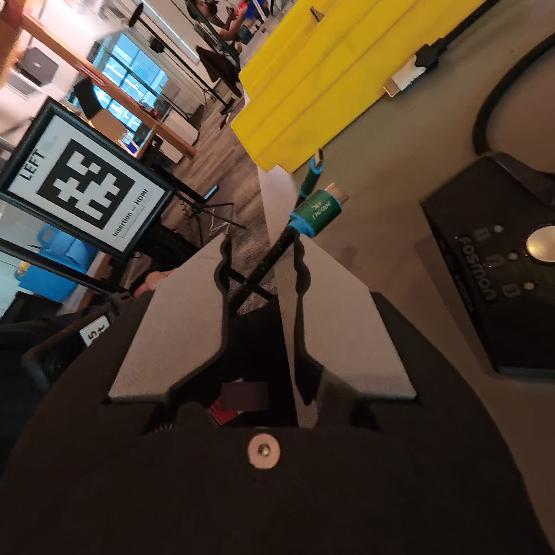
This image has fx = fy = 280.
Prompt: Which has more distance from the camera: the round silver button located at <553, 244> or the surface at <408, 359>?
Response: That's the round silver button located at <553, 244>.

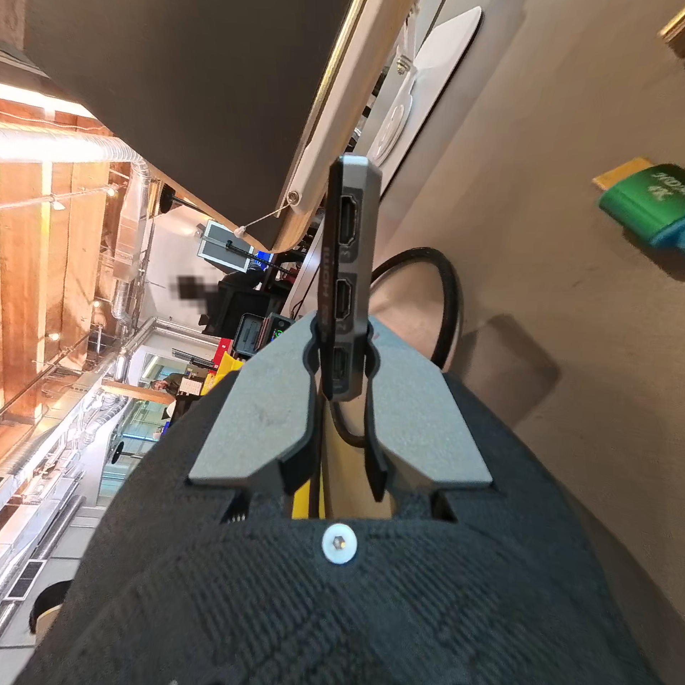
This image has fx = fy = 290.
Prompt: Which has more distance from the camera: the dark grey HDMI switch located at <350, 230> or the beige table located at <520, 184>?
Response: That's the beige table.

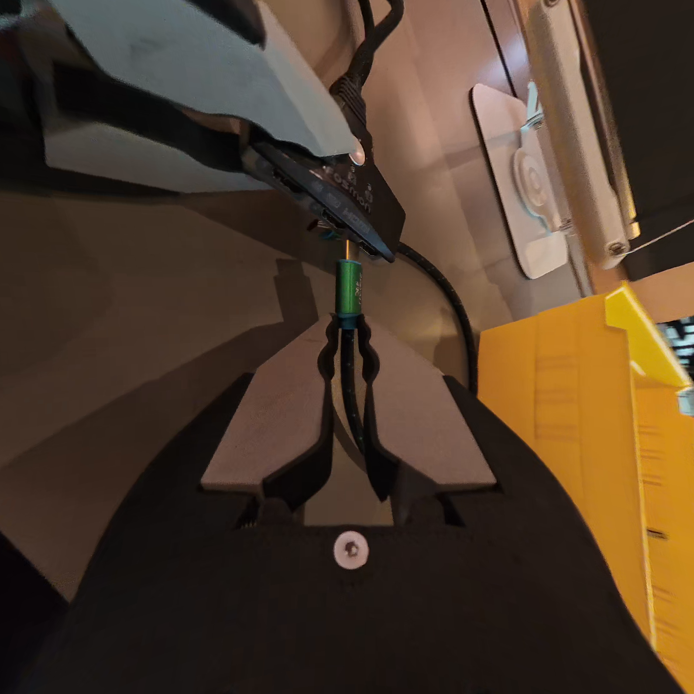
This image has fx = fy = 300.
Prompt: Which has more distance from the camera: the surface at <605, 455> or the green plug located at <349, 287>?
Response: That's the surface at <605, 455>.

